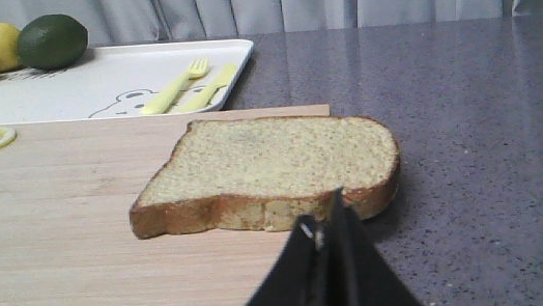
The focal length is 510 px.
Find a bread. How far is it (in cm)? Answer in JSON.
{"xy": [275, 172], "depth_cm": 28.5}
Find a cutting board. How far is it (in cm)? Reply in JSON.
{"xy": [83, 258], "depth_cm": 25.6}
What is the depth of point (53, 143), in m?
0.395
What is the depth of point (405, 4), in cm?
74.8
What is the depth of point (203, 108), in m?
0.455
